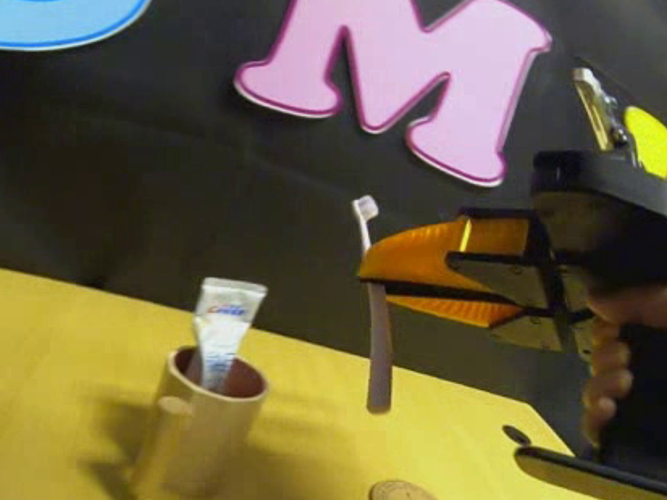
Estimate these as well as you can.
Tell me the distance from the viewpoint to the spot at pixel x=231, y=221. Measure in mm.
approx. 640 mm
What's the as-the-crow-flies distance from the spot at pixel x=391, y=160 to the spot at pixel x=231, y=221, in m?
approx. 0.221 m
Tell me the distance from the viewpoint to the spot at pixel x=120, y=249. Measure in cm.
approx. 62.1 cm
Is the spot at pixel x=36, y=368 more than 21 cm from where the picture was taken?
yes
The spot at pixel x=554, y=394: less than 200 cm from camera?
yes
